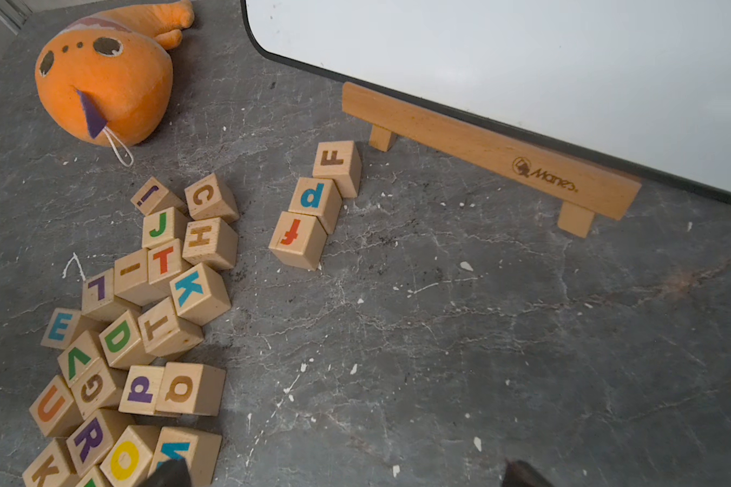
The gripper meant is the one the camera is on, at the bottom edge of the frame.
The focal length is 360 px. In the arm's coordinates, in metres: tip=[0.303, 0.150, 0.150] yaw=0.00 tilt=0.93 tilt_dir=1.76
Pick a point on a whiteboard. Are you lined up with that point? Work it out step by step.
Whiteboard: pixel (702, 61)
Going straight down, the gripper lands at: (409, 465)
Gap right in the image ≈ 0.149 m
Gap up in the image ≈ 0.153 m
Image right, in the arm's axes = (cos(yaw), sin(yaw)) = (cos(0.00), sin(0.00)) = (1.000, 0.000)
Image up, in the arm's axes = (-sin(yaw), cos(yaw)) = (0.000, 1.000)
Move = gap right × image right + gap up × image up = 0.149 × (1.000, 0.000) + 0.153 × (0.000, 1.000) = (0.149, 0.153) m
New position = tip + move = (0.303, 0.150) + (0.149, 0.153) = (0.452, 0.303) m
Distance to move = √(0.149² + 0.153²) = 0.214 m
Lined up (within 0.02 m)? 0.214 ≥ 0.02, so no
